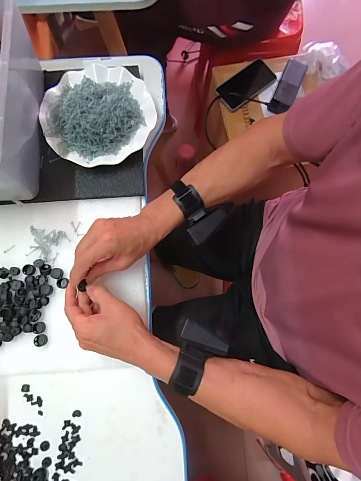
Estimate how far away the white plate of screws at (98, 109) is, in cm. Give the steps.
Endpoints: (39, 115), (156, 115)
True span ≈ 19.3 cm
Apparent span = 156 - 39 = 117 px
Focal length ≈ 270 px
Distance from the camera = focal length × true span / apparent span = 270 × 19.3 / 117 = 44.5 cm
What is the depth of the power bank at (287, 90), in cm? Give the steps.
Endpoints: (299, 61), (275, 114)
True span ≈ 14.9 cm
Apparent span = √((299 - 275)² + (114 - 61)²) = 58 px
Distance from the camera = focal length × true span / apparent span = 270 × 14.9 / 58 = 69.4 cm
